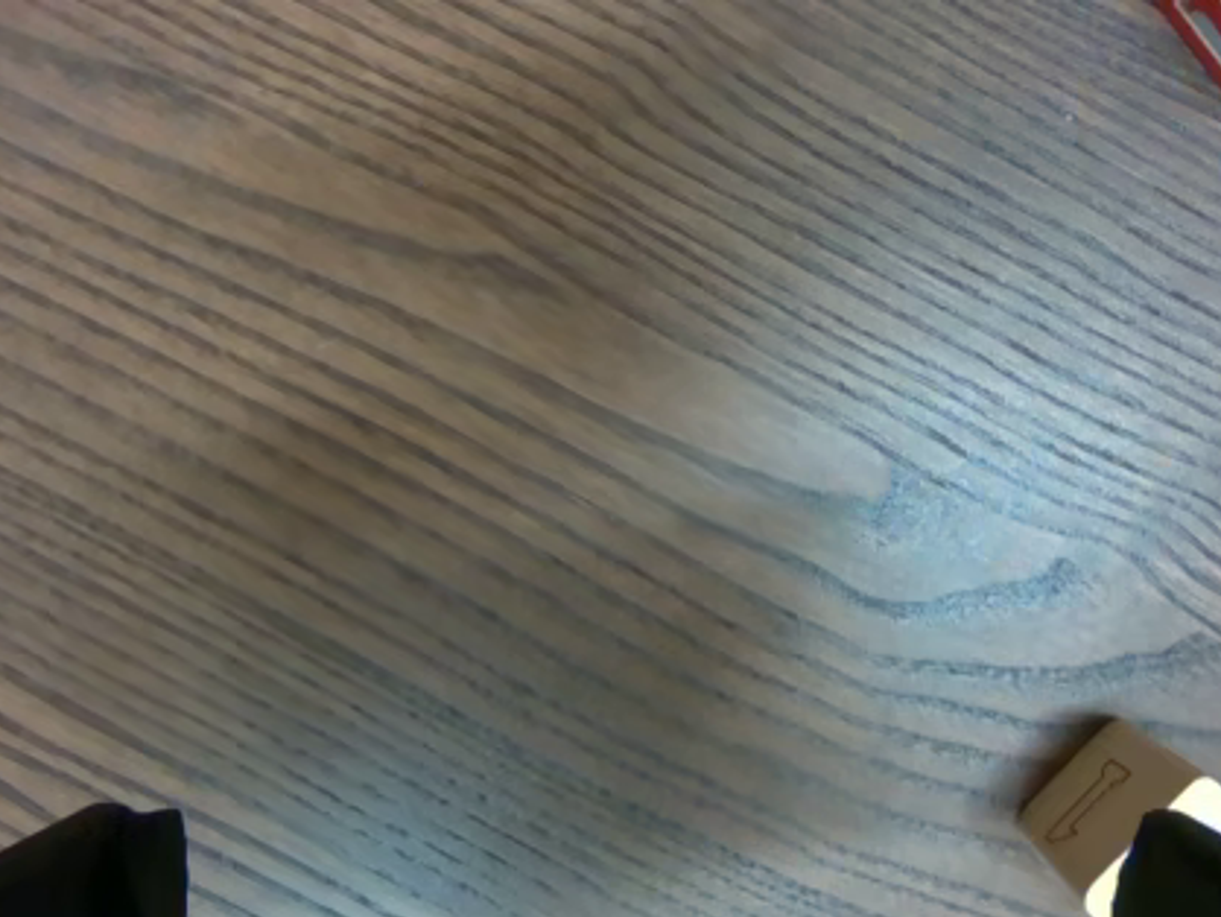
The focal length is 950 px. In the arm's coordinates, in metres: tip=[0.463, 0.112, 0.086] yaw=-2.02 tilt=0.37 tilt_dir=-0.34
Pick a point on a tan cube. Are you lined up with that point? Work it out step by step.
Tan cube: pixel (1126, 778)
Going straight down, the gripper lands at: (627, 667)
Error right in the image ≈ 0.087 m
Error up in the image ≈ -0.016 m
Image right, in the arm's axes = (cos(yaw), sin(yaw)) = (cos(-2.02), sin(-2.02)) = (-0.434, -0.901)
Image up, in the arm's axes = (-sin(yaw), cos(yaw)) = (0.901, -0.434)
Move = error right * image right + error up * image up = 0.087 * (-0.434, -0.901) + (-0.016) * (0.901, -0.434) = (-0.052, -0.071) m
Target = tip + move = (0.463, 0.112) + (-0.052, -0.071) = (0.411, 0.041) m
Length of the move = sqrt((-0.052)^2 + (-0.071)^2) = 0.088 m
Lined up (within 0.02 m)? 0.088 >= 0.02, so no
